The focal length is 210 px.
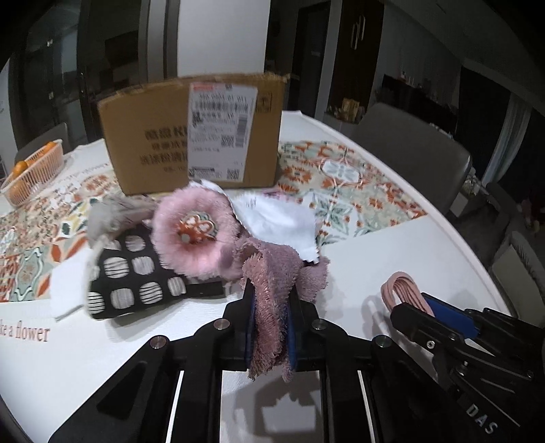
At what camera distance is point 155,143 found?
21.3 cm

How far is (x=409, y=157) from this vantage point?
401 millimetres

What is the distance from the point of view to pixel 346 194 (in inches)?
11.94

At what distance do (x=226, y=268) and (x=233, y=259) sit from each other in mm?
11

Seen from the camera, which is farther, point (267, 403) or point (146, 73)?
point (146, 73)

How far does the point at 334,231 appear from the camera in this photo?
0.793 ft

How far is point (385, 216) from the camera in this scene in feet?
0.90

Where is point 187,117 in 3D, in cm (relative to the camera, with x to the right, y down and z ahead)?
(-9.3, -13.0, 19.8)

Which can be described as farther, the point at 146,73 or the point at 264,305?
the point at 146,73

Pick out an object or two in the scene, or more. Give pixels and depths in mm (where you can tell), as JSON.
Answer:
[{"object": "cardboard box", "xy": [191, 133], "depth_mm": 214}, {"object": "white table", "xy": [392, 259], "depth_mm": 218}, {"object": "mauve towel", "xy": [273, 290], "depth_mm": 96}, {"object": "white cloth", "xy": [276, 218], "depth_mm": 166}, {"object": "fluffy pink slipper", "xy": [196, 232]}]

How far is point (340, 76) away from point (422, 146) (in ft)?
7.67

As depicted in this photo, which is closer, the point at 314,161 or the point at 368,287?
the point at 368,287

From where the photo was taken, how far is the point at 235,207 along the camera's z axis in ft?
0.52

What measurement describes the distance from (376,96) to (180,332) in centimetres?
311.4

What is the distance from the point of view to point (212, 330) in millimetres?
74

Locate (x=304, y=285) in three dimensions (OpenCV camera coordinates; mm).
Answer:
(22, 34, 129)

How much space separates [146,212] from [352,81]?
2.86 metres

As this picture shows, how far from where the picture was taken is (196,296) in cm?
16.5
